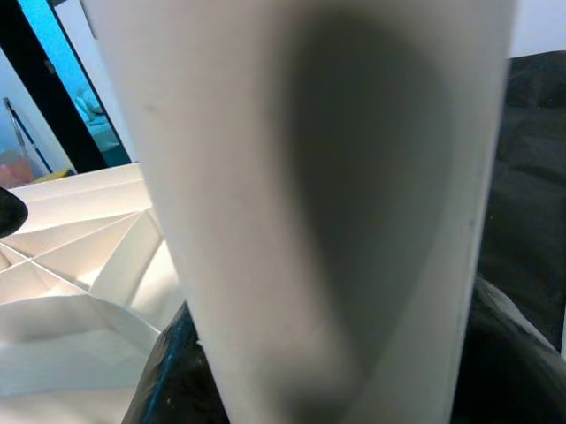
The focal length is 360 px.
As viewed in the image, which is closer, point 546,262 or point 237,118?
point 237,118

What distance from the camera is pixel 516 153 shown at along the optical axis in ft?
1.234

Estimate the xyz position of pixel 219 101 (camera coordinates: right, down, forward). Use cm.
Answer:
(-0.7, -1.2, 3.9)

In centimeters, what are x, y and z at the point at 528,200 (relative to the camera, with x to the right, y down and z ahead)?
(21.3, -0.6, 30.9)

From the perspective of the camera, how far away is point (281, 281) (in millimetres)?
47

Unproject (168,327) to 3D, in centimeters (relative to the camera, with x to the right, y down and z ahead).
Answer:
(-2.4, 2.5, 7.3)

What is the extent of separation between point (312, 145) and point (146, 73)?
2.1cm

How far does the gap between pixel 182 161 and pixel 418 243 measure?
33 millimetres

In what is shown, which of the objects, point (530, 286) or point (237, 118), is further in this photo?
point (530, 286)

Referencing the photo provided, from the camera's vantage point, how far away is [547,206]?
0.303m

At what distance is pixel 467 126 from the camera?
0.047 meters

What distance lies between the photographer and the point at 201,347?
6.3 centimetres

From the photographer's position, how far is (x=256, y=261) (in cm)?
4.7

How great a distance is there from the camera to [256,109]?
0.039m

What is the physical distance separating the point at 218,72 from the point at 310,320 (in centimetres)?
3.4

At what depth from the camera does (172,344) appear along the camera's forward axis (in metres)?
0.064

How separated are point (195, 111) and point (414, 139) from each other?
0.026 metres

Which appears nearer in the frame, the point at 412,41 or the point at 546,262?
the point at 412,41

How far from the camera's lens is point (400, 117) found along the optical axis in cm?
4.1
